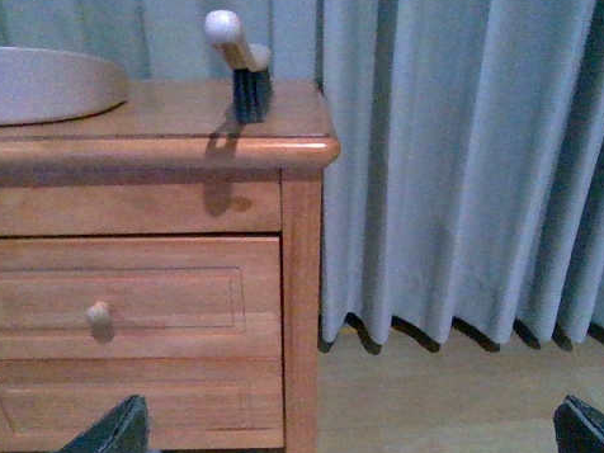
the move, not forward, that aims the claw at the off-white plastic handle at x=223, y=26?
7.9 centimetres left; 5.9 centimetres up
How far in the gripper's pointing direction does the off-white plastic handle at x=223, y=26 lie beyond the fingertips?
About 40.4 centimetres
